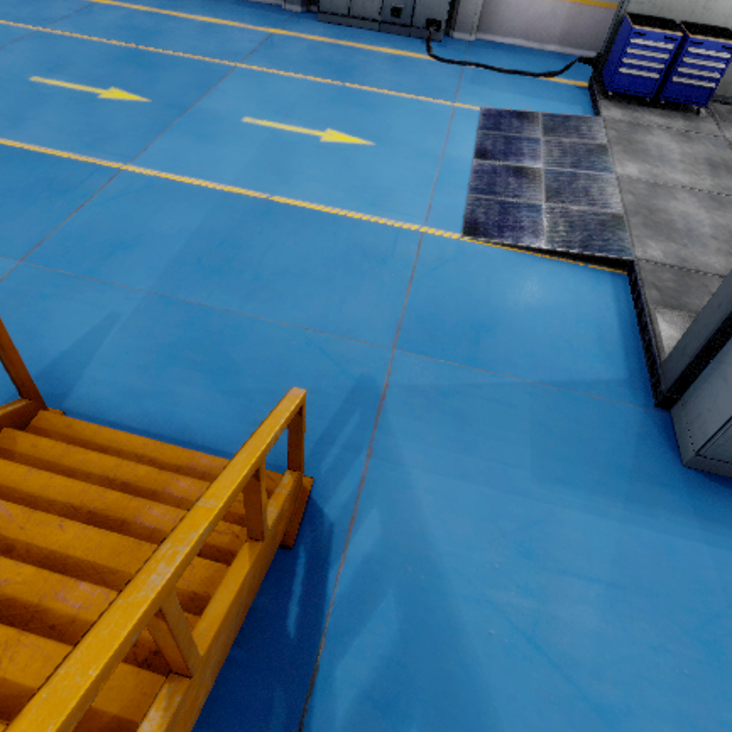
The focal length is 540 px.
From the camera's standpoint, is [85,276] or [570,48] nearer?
[85,276]

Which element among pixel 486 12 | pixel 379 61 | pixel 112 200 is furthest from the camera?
pixel 486 12

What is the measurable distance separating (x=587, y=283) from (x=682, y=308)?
0.97 meters

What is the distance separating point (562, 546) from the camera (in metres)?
4.20

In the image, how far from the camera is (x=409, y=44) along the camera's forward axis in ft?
35.3

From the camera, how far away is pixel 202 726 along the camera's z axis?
331 cm

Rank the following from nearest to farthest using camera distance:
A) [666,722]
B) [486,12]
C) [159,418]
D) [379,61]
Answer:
[666,722] → [159,418] → [379,61] → [486,12]

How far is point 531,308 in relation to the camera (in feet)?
19.1

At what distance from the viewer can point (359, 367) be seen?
5.06m

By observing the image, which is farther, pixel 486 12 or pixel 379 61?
pixel 486 12

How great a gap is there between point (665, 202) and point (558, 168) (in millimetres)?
1472

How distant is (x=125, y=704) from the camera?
2.30m

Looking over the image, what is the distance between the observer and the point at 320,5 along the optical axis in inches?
430

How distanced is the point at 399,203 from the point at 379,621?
4909 mm

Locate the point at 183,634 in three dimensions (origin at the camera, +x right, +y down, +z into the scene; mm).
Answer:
(-632, 910, 1976)

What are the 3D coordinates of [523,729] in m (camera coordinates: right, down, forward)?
(0.92, 2.10, 3.48)

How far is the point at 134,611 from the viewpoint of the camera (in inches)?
59.8

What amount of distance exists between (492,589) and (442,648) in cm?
54

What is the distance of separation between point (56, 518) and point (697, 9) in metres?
11.6

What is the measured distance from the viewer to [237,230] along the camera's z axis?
20.3 feet

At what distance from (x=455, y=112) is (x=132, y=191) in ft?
17.9

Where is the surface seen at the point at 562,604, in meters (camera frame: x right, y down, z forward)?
(1.33, 1.59, 3.94)

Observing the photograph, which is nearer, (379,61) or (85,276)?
(85,276)
